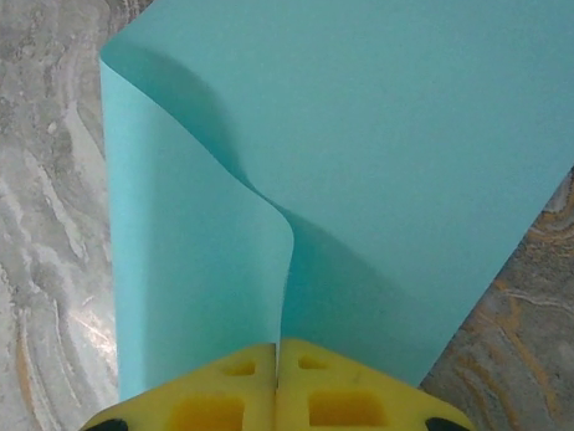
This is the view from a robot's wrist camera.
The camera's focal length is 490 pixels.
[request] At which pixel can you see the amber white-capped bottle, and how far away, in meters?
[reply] I can't answer that: there isn't an amber white-capped bottle in the photo.
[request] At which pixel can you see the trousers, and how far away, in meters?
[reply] I'd need a view that shows the trousers, and this one doesn't.
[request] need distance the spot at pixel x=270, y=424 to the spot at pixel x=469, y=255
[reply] A straight line from the spot at pixel x=270, y=424 to the spot at pixel x=469, y=255 would be 0.050 metres long.
